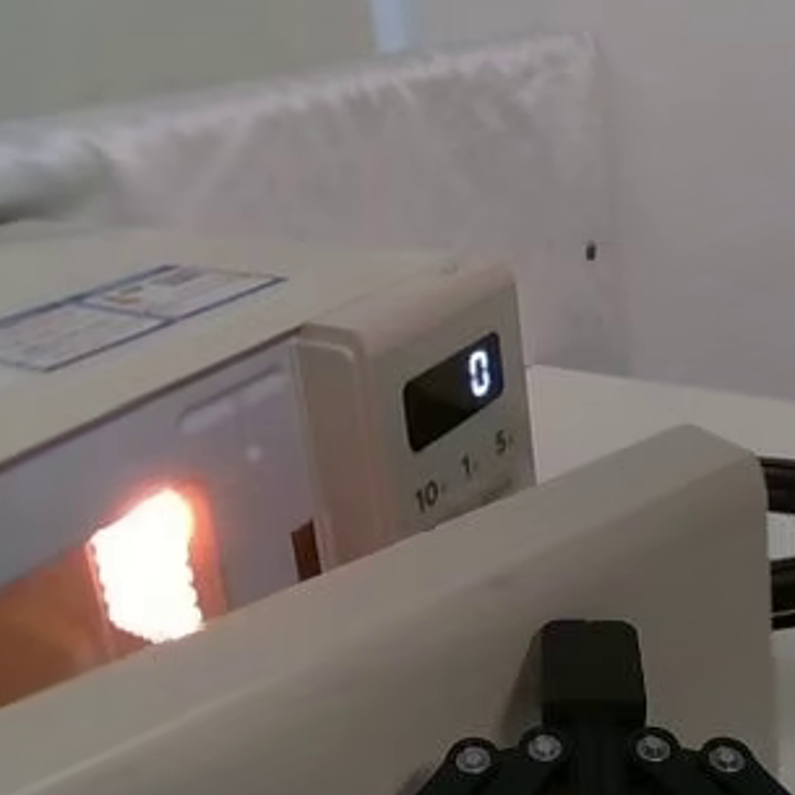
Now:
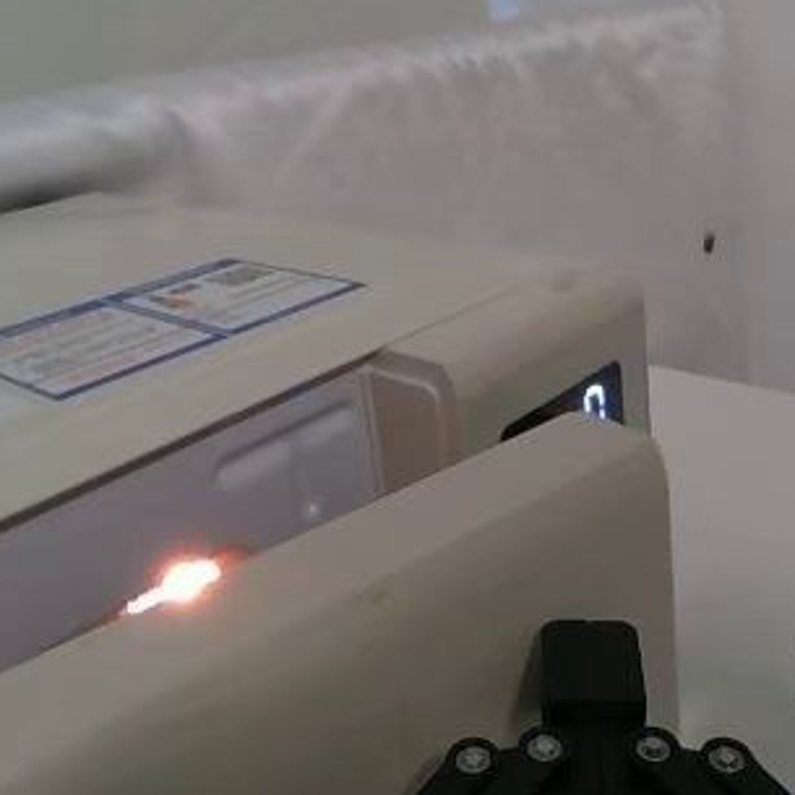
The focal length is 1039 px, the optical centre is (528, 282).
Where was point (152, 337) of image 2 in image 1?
[114, 326]
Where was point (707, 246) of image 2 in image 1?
[589, 254]
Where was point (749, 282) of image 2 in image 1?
[629, 286]
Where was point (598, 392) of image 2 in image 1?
[481, 357]
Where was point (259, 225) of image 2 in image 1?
[186, 238]
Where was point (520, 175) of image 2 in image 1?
[412, 194]
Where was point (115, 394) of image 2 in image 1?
[94, 366]
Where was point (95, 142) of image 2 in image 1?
[24, 172]
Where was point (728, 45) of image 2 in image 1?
[600, 69]
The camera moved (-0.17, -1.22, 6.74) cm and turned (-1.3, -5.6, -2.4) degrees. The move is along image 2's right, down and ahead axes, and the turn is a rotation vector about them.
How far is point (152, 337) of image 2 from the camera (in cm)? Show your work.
Match in image 1: (114, 326)
Lens distortion: small
With the camera's turn undone = (114, 326) rotated by (1.3, 5.6, 2.4) degrees = (227, 287)
Shift in x = 227 - 152 = 75 px
Pixels from centre = 227 - 528 = -301 px
Depth = (focal length * move right - pixels from centre * move ahead) / shift = (1039 * (-0.17) - (-301) * 6.74) / 75 = (-176.63 - (-2028.74)) / 75 = 1852.11 / 75 = 24.7 cm
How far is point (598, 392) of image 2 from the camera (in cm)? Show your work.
Match in image 1: (481, 357)
Lens distortion: small
With the camera's turn undone = (481, 357) rotated by (1.3, 5.6, 2.4) degrees = (580, 333)
Shift in y = 333 - 392 = -59 px
Pixels from centre = 333 - 282 = 51 px
Depth = (focal length * move down - pixels from centre * move ahead) / shift = (1039 * (-1.22) - 51 * 6.74) / (-59) = (-1267.58 - 343.74) / (-59) = -1611.32 / (-59) = 27.3 cm
